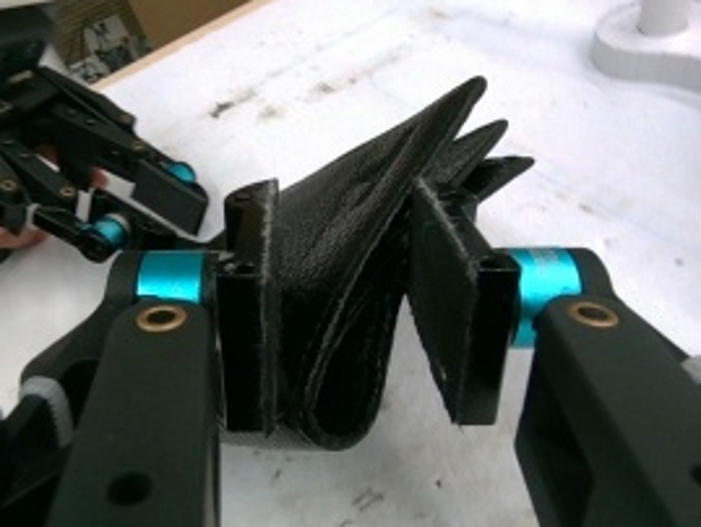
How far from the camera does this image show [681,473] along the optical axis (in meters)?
0.056

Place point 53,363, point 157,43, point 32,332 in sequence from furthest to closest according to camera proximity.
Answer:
point 157,43 > point 32,332 > point 53,363

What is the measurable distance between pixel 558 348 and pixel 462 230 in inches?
1.16

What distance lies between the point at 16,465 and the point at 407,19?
0.389 metres

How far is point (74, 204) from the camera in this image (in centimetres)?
22.7

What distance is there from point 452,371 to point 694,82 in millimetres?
230

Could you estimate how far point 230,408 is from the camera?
93 mm

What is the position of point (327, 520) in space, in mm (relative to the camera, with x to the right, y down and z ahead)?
(-7, 75, 166)

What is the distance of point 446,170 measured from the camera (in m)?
0.163

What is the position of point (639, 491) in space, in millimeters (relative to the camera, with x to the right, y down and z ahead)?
(28, 22, 57)

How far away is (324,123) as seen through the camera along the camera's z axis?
1.062 ft

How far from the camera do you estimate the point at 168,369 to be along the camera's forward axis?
65 mm

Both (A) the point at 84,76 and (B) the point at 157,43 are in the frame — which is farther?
(A) the point at 84,76

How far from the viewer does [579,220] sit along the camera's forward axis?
225mm

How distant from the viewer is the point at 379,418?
18.6cm

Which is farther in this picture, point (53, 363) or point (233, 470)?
point (233, 470)

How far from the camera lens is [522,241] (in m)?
0.225

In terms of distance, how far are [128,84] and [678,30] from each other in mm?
375

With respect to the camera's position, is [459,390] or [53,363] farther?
[459,390]

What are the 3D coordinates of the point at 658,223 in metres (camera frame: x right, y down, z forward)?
(0.110, -0.015, 0.214)

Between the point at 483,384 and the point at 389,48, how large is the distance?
31.6cm

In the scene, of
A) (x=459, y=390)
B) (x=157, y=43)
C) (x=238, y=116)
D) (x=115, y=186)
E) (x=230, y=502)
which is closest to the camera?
(x=459, y=390)

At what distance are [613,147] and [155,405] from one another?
0.788 feet
